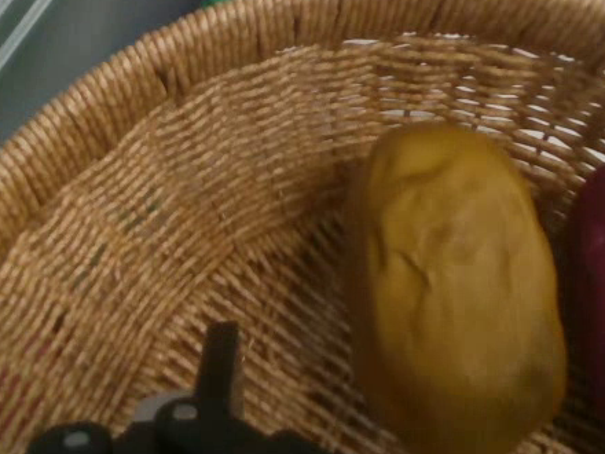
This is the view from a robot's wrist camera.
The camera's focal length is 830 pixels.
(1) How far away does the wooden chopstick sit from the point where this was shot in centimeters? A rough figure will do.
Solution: I can't tell, because I don't see any wooden chopstick.
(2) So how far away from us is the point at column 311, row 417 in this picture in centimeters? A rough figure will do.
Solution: 26 cm
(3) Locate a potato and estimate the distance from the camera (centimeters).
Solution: column 451, row 282, 21 cm
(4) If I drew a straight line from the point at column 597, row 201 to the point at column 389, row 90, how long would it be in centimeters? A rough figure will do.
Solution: 7 cm
